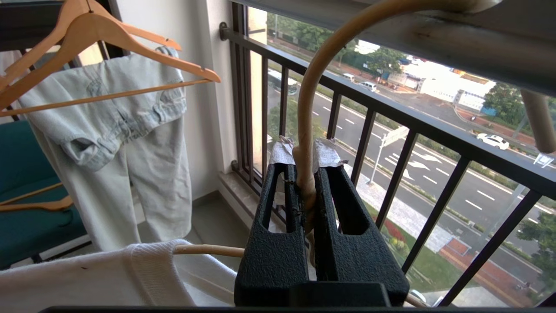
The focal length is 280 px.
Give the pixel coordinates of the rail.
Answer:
(456, 30)

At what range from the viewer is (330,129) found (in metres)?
0.81

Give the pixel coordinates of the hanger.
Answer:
[310, 87]
